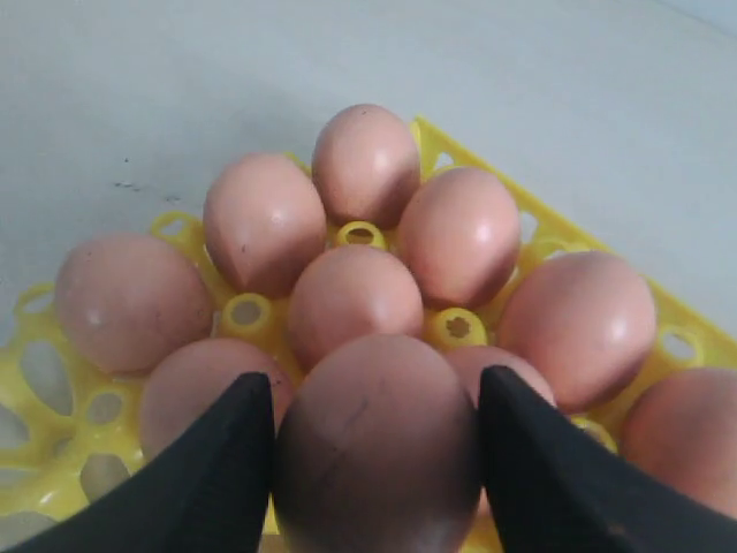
> Give the pixel coordinates of a brown egg. If it isn't there, say "absent".
(374, 451)
> Report the depth value at the surface at (453, 206). I need it in centimeters.
17.9
